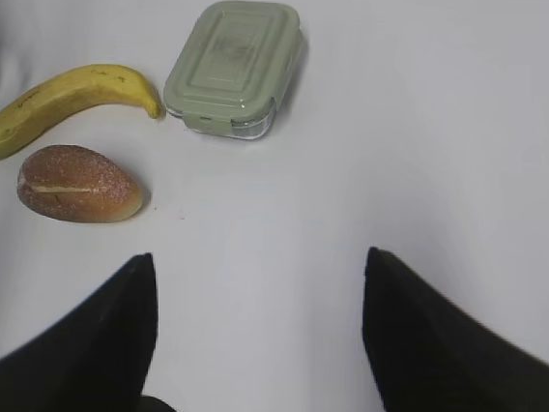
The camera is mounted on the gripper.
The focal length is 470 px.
How far into the scene is the banana, counting from the camera (inches)?
Answer: approx. 18.3 inches
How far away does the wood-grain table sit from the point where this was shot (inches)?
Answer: not in this picture
Do you have the bread in sight? Answer yes or no.
Answer: yes
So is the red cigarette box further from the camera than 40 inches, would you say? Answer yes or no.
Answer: no red cigarette box in view
